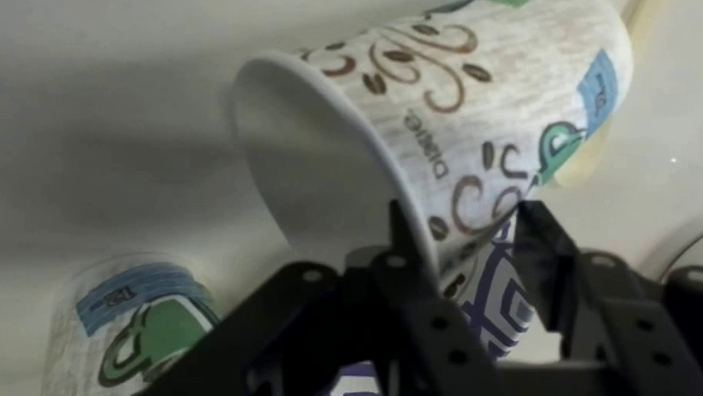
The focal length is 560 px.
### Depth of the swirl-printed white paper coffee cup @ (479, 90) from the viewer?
0.142m

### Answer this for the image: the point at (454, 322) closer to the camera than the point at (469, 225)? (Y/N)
Y

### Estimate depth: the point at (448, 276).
0.144m

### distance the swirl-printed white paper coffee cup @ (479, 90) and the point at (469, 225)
0.034m

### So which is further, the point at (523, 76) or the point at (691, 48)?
the point at (691, 48)

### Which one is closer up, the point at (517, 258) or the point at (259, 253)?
the point at (517, 258)

